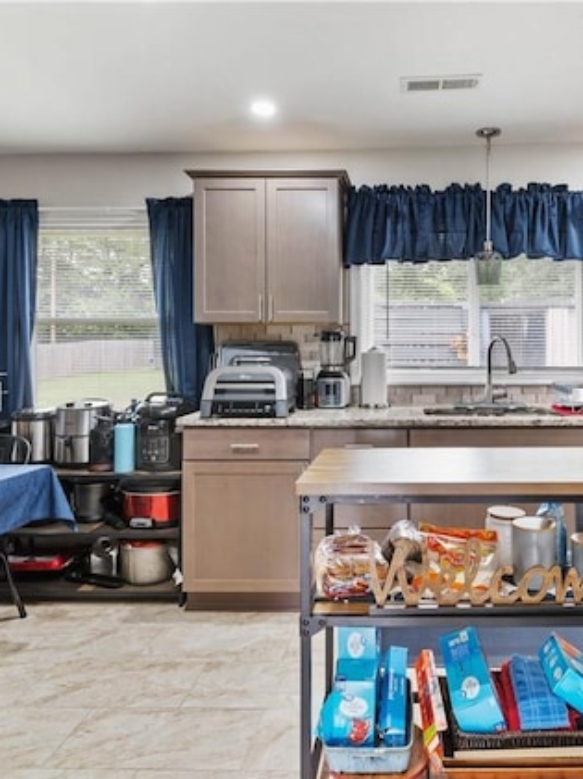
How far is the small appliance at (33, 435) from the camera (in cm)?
354.9
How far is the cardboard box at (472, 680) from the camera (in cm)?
150.7
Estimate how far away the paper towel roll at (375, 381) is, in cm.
368.8
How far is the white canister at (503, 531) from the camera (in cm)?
161.4
